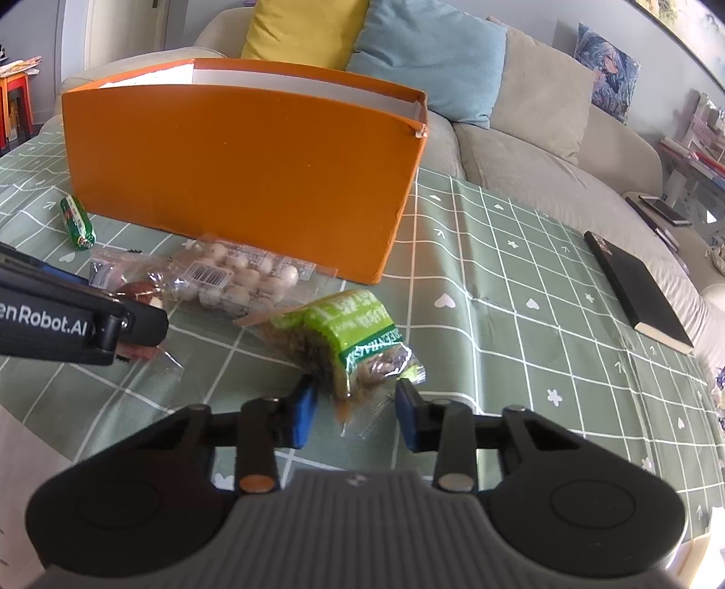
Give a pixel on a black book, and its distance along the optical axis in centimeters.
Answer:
[634, 290], 33.0 centimeters

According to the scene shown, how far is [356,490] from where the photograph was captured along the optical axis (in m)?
0.054

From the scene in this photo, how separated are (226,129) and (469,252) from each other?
0.744ft

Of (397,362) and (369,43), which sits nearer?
(397,362)

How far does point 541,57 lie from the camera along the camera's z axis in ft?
2.441

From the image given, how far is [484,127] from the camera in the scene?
0.786 meters

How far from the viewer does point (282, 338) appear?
0.471ft

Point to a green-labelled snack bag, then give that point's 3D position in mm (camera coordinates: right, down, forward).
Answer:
[349,340], at (-3, 13, 128)

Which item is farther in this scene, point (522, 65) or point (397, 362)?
point (522, 65)

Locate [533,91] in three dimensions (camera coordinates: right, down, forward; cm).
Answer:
(53.1, -65.0, 77.9)

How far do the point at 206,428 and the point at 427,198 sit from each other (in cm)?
34.4

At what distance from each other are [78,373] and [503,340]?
272mm

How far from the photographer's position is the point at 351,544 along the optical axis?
41 mm

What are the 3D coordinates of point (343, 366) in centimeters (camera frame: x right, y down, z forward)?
(-0.5, 2.2, 12.5)

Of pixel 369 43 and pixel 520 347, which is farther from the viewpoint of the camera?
pixel 369 43

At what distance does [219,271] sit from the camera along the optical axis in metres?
0.195

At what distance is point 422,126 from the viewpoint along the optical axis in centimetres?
15.9

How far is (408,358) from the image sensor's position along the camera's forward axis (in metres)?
0.143

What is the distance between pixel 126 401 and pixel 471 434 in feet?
0.506

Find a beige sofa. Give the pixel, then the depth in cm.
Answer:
(521, 149), 70.2 cm
